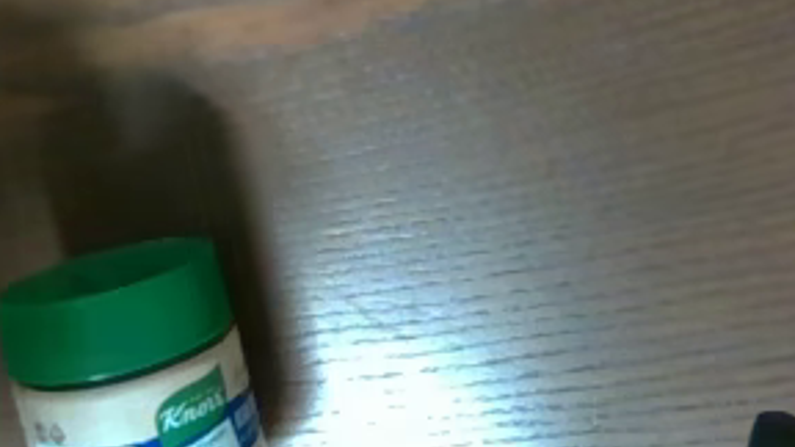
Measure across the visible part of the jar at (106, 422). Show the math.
True span ≈ 6.1 cm
Opposite edges: (29, 443), (248, 386)
Apparent span = √((248 - 29)² + (443 - 386)²) = 226 px
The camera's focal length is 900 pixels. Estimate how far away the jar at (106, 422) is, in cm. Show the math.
Distance = focal length · true span / apparent span = 900 · 6.1 / 226 = 24.3 cm
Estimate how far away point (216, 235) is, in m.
0.28
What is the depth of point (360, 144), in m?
0.27
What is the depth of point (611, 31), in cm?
24.0
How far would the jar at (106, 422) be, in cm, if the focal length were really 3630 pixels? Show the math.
Distance = focal length · true span / apparent span = 3630 · 6.1 / 226 = 98.0 cm
